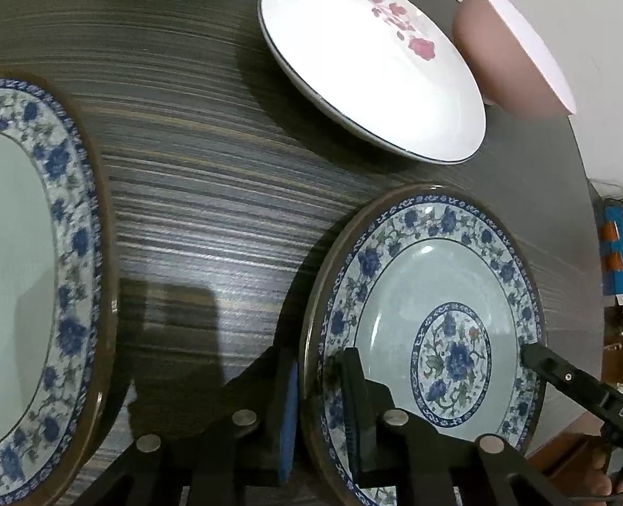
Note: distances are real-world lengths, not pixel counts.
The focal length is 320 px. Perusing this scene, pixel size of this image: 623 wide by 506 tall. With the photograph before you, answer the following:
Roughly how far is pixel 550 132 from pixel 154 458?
21.75 inches

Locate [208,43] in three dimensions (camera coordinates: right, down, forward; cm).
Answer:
(-5.7, -11.7, 14.2)

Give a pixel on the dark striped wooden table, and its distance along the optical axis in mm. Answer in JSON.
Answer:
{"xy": [221, 195], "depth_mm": 131}

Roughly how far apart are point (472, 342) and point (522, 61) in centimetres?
20.7

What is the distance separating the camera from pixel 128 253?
0.110 metres

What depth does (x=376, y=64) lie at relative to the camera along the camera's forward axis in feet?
0.616

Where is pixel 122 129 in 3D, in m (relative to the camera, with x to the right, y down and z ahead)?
(-0.084, -0.057, 0.116)

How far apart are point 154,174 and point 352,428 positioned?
121 mm

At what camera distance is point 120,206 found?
112mm

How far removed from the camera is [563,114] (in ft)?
0.629

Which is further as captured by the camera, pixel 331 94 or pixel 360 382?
pixel 331 94

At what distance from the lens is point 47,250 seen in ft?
0.297

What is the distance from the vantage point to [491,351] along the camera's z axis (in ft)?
0.584

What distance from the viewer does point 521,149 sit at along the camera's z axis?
0.900 feet

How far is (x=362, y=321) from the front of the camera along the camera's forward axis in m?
0.140

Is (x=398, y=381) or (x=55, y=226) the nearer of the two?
(x=55, y=226)

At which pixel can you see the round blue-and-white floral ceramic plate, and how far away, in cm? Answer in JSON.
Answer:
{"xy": [432, 332], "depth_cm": 16.1}

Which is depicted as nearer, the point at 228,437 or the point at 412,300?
the point at 228,437

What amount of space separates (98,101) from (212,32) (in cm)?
7.7
